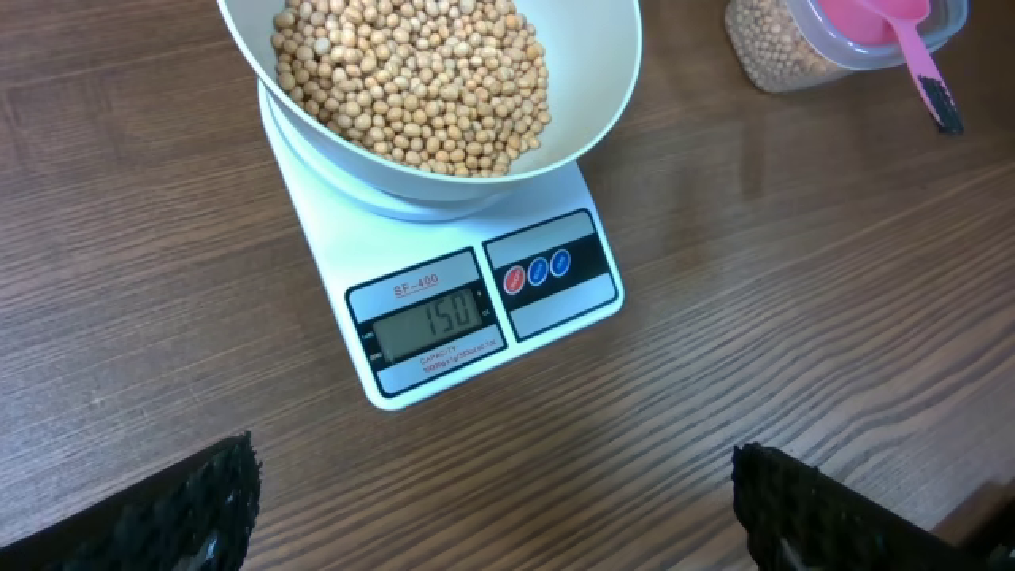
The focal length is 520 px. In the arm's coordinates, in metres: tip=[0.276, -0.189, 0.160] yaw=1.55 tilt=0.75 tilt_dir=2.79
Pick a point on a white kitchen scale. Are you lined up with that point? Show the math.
White kitchen scale: pixel (467, 279)
Going straight down, the gripper lands at: (404, 432)
Offset right in the image ≈ 0.025 m
Offset up in the image ≈ 0.076 m
Image right, in the arm's axes = (cos(yaw), sin(yaw)) = (cos(1.55), sin(1.55)) = (0.021, 1.000)
Image up, in the arm's axes = (-sin(yaw), cos(yaw)) = (-1.000, 0.021)
Move = offset right × image right + offset up × image up = 0.025 × (0.021, 1.000) + 0.076 × (-1.000, 0.021) = (-0.075, 0.027) m
Target = tip + move = (0.276, -0.189) + (-0.075, 0.027) = (0.201, -0.162) m
Distance to move = √((-0.075)² + 0.027²) = 0.080 m
Lined up (within 0.02 m)? 0.080 ≥ 0.02, so no
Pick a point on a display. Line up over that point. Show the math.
Display: pixel (441, 318)
Going straight down, the gripper lands at: (404, 432)
Offset right in the image ≈ 0.014 m
Offset up in the image ≈ 0.055 m
Image right, in the arm's axes = (cos(yaw), sin(yaw)) = (cos(1.55), sin(1.55)) = (0.021, 1.000)
Image up, in the arm's axes = (-sin(yaw), cos(yaw)) = (-1.000, 0.021)
Move = offset right × image right + offset up × image up = 0.014 × (0.021, 1.000) + 0.055 × (-1.000, 0.021) = (-0.055, 0.015) m
Target = tip + move = (0.276, -0.189) + (-0.055, 0.015) = (0.221, -0.174) m
Distance to move = √((-0.055)² + 0.015²) = 0.057 m
Lined up to begin with (within 0.02 m)? 0.057 ≥ 0.02, so no
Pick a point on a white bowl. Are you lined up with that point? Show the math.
White bowl: pixel (587, 29)
Going straight down, the gripper lands at: (404, 432)
Offset right in the image ≈ 0.069 m
Offset up in the image ≈ 0.191 m
Image right, in the arm's axes = (cos(yaw), sin(yaw)) = (cos(1.55), sin(1.55)) = (0.021, 1.000)
Image up, in the arm's axes = (-sin(yaw), cos(yaw)) = (-1.000, 0.021)
Move = offset right × image right + offset up × image up = 0.069 × (0.021, 1.000) + 0.191 × (-1.000, 0.021) = (-0.190, 0.073) m
Target = tip + move = (0.276, -0.189) + (-0.190, 0.073) = (0.086, -0.116) m
Distance to move = √((-0.190)² + 0.073²) = 0.204 m
Lined up (within 0.02 m)? 0.204 ≥ 0.02, so no
